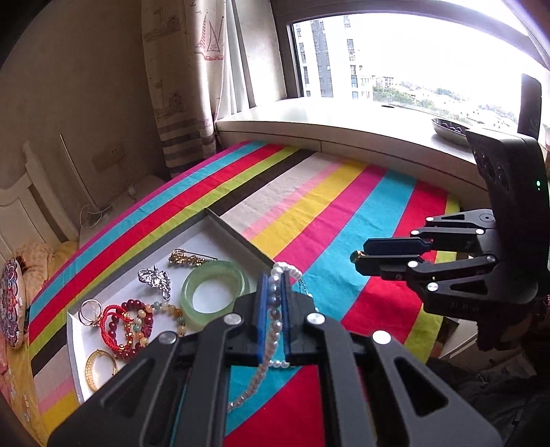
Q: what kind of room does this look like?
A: it looks like a bedroom, with a bed beside a window.
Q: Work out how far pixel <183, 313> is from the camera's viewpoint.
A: about 20.8 centimeters
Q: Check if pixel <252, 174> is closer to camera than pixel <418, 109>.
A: yes
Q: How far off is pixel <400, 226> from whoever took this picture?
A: about 25.8 centimeters
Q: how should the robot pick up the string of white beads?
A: pinch it gently and lift slowly
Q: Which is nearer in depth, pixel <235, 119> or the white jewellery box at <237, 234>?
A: the white jewellery box at <237, 234>
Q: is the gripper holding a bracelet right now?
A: no, the bracelets aren't in its grip.
